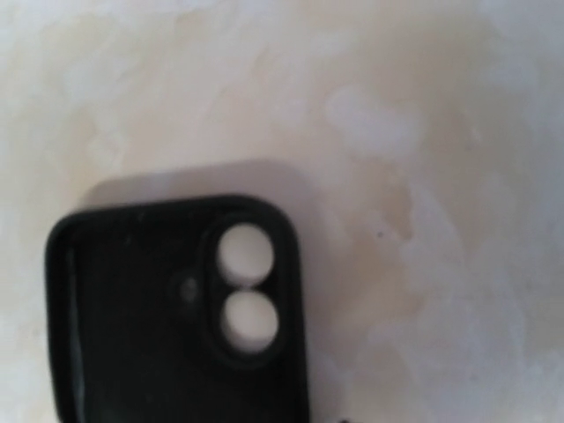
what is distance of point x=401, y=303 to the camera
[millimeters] Looks like 109 mm.
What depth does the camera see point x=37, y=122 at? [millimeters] Approximately 143 mm.
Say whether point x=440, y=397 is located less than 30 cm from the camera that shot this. yep
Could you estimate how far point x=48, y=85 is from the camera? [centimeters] Roughly 14.2 cm from the viewpoint.
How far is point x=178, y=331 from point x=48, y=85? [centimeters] Looks like 9.5 cm.
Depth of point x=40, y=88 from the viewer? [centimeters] Maybe 14.4 cm.
